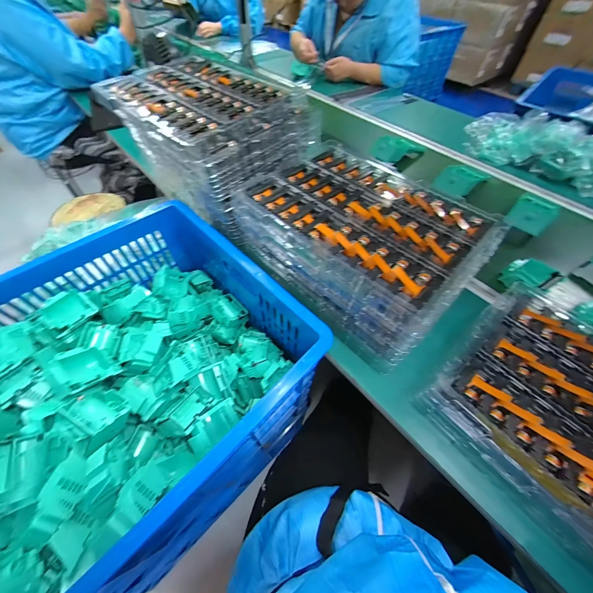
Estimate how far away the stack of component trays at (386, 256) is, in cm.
48.3
